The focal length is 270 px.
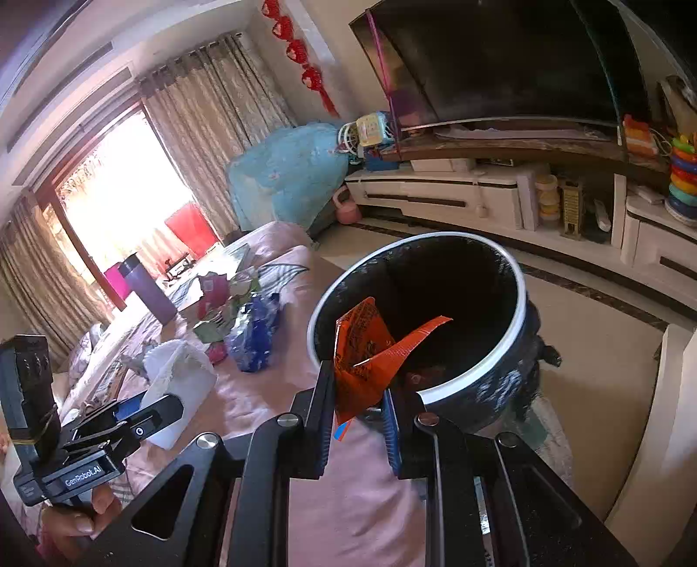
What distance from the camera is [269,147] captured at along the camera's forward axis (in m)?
1.797

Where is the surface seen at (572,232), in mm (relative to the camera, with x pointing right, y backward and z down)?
(784, -705, -244)

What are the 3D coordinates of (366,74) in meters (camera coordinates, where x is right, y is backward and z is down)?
(0.077, -1.219, -1.382)

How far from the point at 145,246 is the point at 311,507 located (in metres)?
4.034

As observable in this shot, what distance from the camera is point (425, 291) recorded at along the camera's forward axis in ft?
1.056

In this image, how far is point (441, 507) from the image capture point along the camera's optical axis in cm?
4.3

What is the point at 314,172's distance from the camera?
159.5 cm

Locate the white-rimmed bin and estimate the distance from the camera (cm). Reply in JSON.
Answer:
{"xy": [521, 305], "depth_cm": 16.8}

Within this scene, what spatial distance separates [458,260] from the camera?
279 mm

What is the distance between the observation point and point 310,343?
9.63 inches

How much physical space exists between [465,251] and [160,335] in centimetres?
65.5

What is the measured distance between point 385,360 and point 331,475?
11.7 cm

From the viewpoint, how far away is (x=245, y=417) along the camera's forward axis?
238 mm

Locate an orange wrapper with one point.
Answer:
(366, 358)

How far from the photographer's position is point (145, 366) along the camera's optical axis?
27.3 cm

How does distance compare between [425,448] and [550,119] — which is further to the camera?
[550,119]

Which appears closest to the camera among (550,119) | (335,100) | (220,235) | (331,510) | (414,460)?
(414,460)

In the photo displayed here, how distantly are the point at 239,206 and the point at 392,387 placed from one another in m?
2.415

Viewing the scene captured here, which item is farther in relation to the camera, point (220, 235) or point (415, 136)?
point (220, 235)
